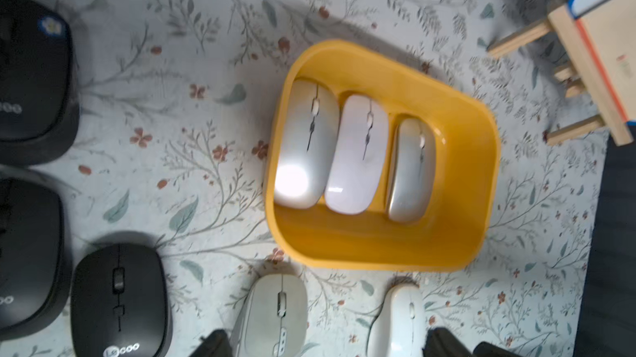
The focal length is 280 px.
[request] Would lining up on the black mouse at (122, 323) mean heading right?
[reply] no
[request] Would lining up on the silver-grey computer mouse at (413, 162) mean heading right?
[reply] yes
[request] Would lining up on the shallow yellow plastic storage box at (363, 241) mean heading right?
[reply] yes
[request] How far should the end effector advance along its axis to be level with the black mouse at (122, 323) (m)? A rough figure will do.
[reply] 0.07 meters
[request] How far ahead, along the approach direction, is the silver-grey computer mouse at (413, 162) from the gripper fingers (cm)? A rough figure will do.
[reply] 21 centimeters
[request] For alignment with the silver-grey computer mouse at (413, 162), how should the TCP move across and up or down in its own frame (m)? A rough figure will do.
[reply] right: 0.09 meters; down: 0.02 meters
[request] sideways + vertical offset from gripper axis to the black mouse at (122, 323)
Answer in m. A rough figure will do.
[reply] left: 0.14 meters; down: 0.08 meters
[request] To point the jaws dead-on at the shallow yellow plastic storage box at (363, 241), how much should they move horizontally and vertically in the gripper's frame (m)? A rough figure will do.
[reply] right: 0.04 meters; down: 0.09 meters
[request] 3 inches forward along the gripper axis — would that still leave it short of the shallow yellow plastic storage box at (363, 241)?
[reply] yes
